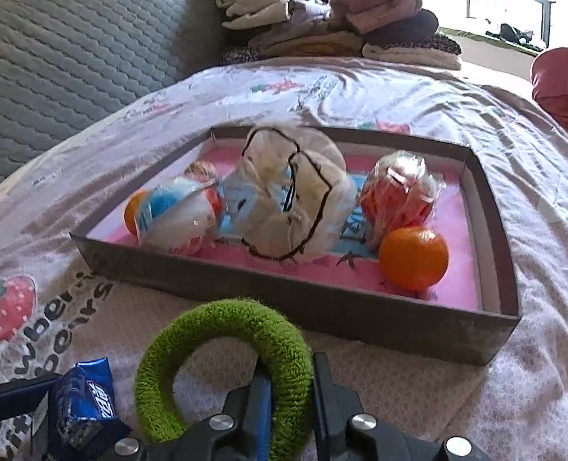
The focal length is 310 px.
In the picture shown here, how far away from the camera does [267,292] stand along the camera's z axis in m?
0.148

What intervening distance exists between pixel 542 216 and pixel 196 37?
1315mm

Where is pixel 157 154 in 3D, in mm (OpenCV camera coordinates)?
(-166, -105, 377)

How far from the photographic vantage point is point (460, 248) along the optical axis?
0.184 meters

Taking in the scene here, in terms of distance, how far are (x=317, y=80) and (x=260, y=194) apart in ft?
1.737

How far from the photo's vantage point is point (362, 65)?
0.743 meters

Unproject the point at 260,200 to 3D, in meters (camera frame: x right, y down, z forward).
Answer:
(-0.015, -0.019, 0.196)

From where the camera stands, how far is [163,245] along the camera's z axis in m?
0.172

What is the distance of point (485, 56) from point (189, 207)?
2913 mm

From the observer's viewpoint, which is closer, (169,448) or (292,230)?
(169,448)

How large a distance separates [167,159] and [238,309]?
0.828 ft

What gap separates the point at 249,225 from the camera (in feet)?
0.632

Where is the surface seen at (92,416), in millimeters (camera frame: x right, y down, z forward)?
(-78, 69, 88)

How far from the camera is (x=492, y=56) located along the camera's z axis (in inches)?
74.48

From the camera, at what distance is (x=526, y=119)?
436mm

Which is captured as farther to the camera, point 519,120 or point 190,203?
point 519,120

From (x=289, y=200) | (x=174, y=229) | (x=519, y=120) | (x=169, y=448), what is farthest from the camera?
(x=519, y=120)

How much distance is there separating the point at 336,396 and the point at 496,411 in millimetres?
88

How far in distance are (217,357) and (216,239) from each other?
0.097 metres

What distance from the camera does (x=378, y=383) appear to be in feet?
0.406

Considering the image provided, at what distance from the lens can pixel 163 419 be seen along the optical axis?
9.5 centimetres

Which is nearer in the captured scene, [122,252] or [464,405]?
[464,405]

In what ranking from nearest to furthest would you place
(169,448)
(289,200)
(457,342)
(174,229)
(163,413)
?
(169,448) < (163,413) < (457,342) < (174,229) < (289,200)
